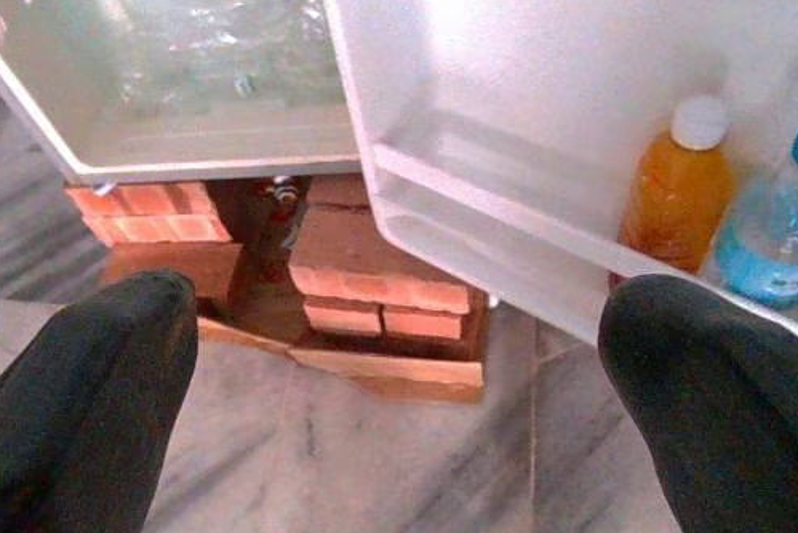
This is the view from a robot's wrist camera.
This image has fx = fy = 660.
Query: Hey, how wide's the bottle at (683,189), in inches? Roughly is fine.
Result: 2 inches or so.
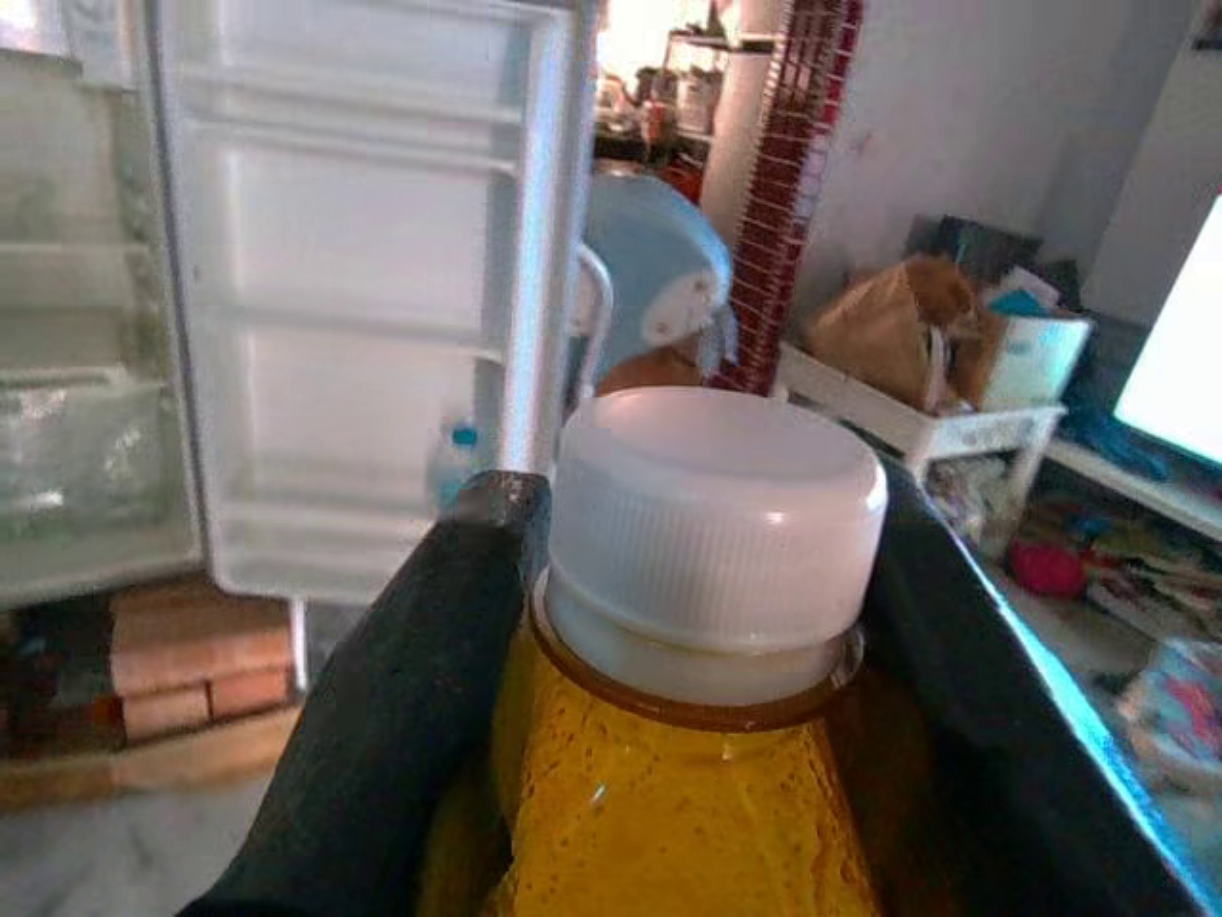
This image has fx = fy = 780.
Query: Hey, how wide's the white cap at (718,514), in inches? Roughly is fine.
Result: 1 inch or so.
